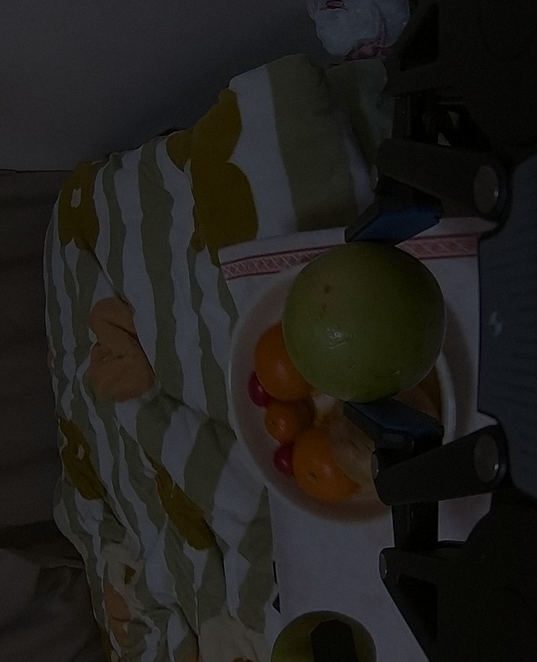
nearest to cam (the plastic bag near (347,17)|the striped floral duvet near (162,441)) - the plastic bag
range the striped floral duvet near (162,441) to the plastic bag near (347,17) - 771 millimeters
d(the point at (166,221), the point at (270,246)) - 432 millimeters
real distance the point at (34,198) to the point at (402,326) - 1398 millimeters
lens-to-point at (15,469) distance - 1247 millimeters
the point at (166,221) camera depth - 764 millimeters
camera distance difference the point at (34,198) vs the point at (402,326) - 1114 millimeters
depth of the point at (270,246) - 387 millimeters
